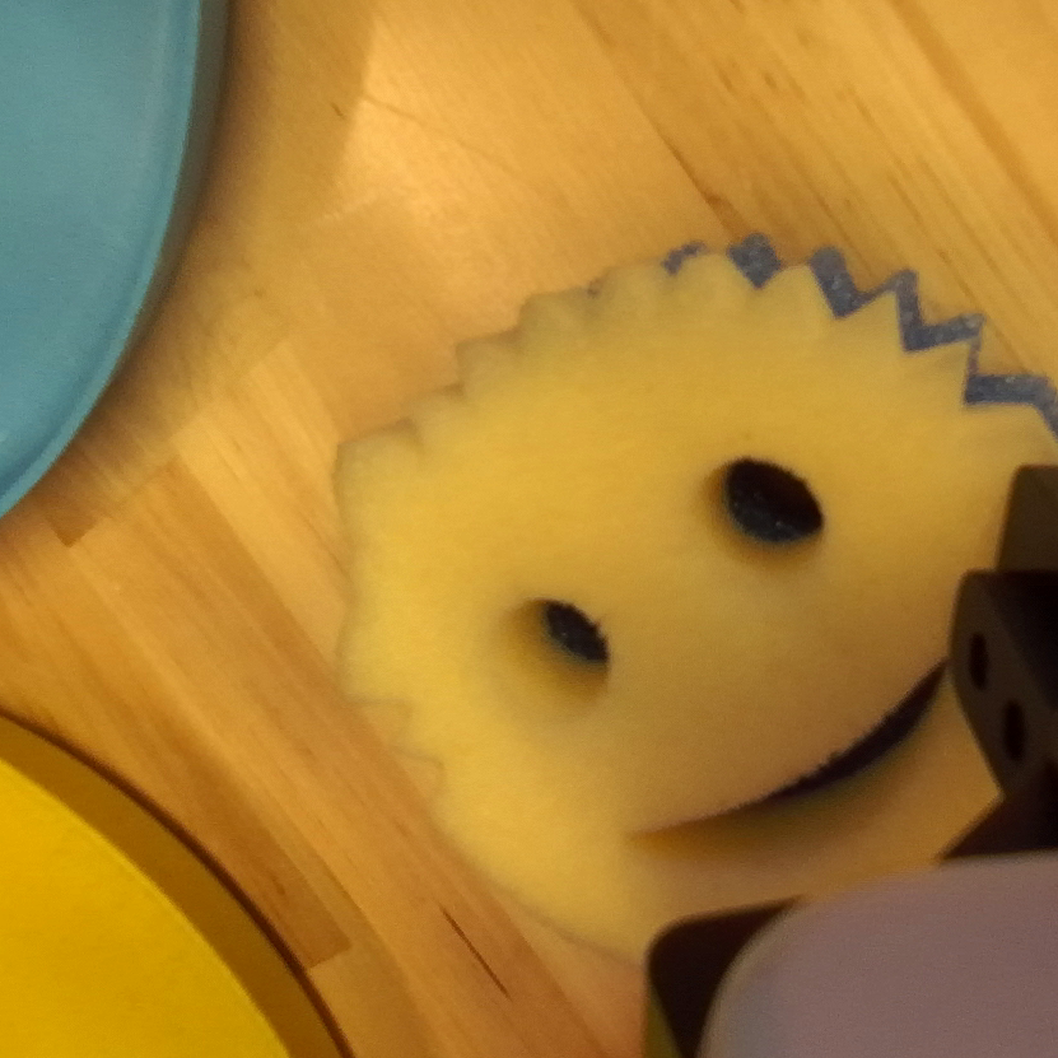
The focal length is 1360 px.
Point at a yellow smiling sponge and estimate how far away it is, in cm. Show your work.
Position in the image: (669, 522)
Opposite edges: (355, 697), (1002, 494)
Size in pixels = sqrt((1002 - 355)**2 + (697 - 494)**2) = 678 px
Actual size ~ 9.2 cm
Distance from the camera = focal length * actual size / size in pixels = 1360 * 9.2 / 678 = 18.5 cm
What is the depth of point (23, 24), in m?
0.23
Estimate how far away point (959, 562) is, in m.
0.16
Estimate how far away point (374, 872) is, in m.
0.26
